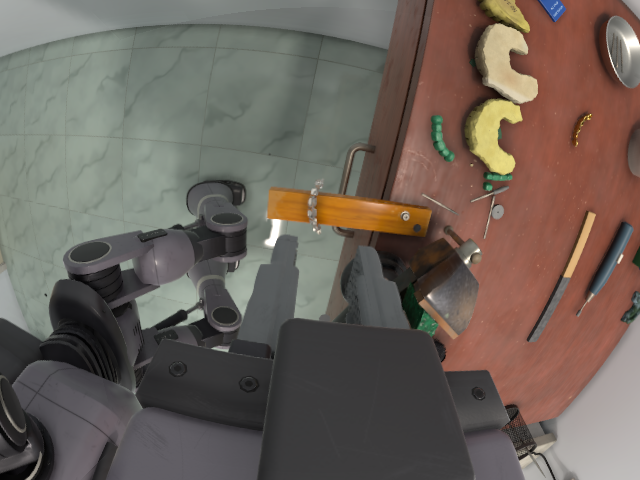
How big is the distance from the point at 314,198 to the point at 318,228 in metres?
0.032

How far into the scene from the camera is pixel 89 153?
3.370ft

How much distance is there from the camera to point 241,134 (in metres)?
1.030

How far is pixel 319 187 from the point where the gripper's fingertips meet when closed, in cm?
10.2

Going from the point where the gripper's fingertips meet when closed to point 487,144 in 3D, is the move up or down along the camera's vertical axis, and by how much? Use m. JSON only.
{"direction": "up", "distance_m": 0.094}

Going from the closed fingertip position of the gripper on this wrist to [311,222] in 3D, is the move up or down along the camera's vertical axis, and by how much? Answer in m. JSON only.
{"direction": "up", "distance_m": 0.027}

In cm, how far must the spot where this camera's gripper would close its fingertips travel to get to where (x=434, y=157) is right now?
15.7

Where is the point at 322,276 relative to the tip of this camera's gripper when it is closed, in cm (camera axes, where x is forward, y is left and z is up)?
(111.9, -0.9, -14.6)

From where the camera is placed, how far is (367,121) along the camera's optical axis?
3.327 ft

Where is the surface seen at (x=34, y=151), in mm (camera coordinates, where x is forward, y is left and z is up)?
(994, 1507, 467)

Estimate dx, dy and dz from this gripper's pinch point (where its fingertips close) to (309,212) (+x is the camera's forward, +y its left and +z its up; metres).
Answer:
(0.091, 0.011, 0.035)

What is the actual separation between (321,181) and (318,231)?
0.043 meters

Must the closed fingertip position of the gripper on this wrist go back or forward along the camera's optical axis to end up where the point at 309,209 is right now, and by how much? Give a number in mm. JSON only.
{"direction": "forward", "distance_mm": 86}

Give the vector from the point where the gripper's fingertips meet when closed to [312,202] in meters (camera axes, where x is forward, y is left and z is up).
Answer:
(0.089, 0.008, 0.044)

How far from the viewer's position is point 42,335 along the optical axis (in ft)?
5.056

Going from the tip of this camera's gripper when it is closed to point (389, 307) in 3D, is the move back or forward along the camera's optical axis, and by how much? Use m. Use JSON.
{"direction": "back", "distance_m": 0.048}

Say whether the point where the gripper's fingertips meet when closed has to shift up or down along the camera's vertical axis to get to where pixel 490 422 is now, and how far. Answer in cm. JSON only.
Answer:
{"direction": "down", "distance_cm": 3.5}

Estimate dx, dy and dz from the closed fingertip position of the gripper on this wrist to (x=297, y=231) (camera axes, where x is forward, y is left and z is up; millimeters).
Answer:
(1033, 93, 46)

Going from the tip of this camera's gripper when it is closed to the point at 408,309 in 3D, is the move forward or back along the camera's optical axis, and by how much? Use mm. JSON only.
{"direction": "forward", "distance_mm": 52}
